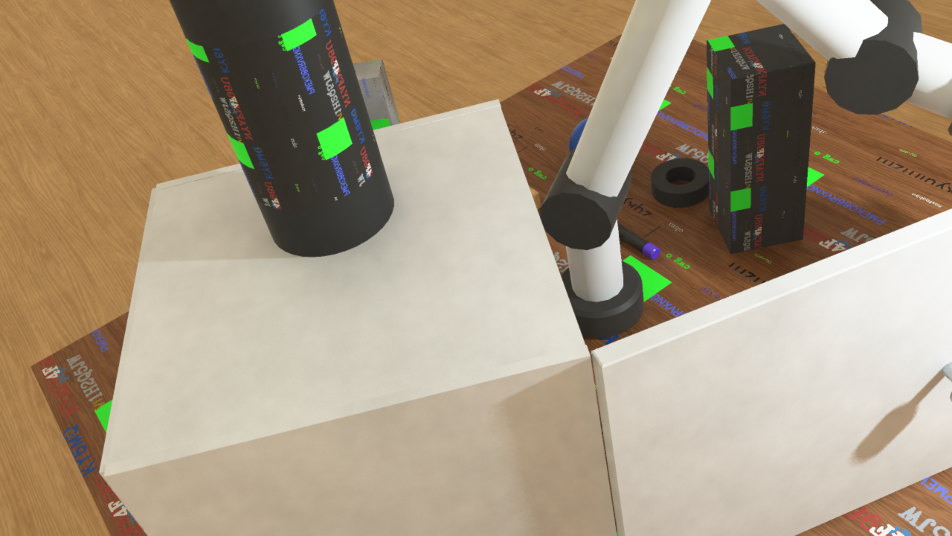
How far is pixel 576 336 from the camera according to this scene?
50.8 cm

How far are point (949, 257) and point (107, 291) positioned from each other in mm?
1996

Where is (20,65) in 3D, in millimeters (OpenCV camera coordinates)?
(-1603, -713, 3223)

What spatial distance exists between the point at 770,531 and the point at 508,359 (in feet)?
0.939

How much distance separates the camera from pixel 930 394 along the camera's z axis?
24.42 inches

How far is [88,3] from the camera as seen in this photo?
3.537m

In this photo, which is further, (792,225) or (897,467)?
(792,225)

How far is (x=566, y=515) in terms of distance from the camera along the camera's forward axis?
1.932 ft

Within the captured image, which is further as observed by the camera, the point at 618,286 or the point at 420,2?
the point at 420,2

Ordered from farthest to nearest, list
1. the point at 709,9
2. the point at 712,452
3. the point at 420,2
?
the point at 420,2
the point at 709,9
the point at 712,452

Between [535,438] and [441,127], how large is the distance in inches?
10.45

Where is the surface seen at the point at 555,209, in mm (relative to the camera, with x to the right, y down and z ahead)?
(67, -49, 773)

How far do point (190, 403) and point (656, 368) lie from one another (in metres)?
0.264

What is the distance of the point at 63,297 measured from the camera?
2.180m

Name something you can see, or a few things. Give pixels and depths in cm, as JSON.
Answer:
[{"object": "box", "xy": [758, 136], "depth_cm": 82.1}]

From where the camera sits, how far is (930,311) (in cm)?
56.0

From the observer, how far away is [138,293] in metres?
0.608

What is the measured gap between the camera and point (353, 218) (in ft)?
1.937
